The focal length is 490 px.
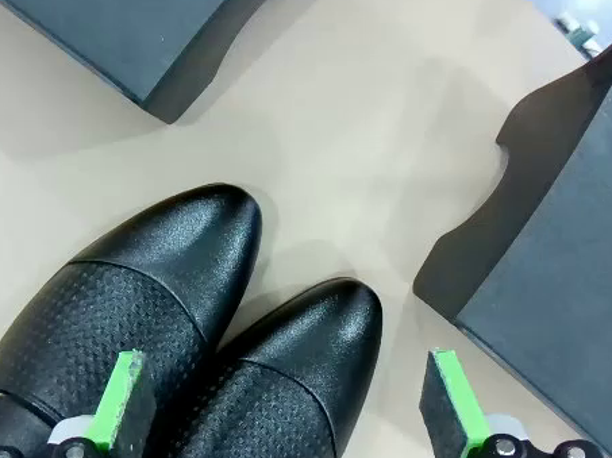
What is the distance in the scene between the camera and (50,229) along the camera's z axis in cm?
23.9

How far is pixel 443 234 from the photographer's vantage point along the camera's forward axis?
0.290m

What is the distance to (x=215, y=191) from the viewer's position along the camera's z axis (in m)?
0.234

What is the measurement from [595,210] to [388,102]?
0.459 feet

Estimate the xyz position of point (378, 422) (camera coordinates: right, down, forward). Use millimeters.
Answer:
(43, 111, 265)

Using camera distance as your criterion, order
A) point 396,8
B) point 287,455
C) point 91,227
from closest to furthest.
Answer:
point 287,455, point 91,227, point 396,8

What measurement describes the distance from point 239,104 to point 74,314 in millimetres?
148

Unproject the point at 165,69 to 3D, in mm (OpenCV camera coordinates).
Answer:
(-61, -71, 202)

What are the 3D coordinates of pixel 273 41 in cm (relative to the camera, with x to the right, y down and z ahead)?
(-1.9, -11.4, 28.3)

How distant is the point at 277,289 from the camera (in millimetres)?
263

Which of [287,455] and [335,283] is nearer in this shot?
[287,455]

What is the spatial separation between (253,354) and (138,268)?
6.4cm

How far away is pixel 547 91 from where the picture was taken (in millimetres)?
286

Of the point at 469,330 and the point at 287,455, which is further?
the point at 469,330

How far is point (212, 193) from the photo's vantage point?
23.3 cm

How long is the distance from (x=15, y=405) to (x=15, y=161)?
0.474 ft

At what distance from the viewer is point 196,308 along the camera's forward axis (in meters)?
0.210

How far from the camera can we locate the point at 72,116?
249mm

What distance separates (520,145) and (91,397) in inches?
10.60

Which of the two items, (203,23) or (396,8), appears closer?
(203,23)

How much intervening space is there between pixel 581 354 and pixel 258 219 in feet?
0.606

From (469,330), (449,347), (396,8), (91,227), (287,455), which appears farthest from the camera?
(396,8)

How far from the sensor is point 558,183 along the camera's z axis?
22.2 cm
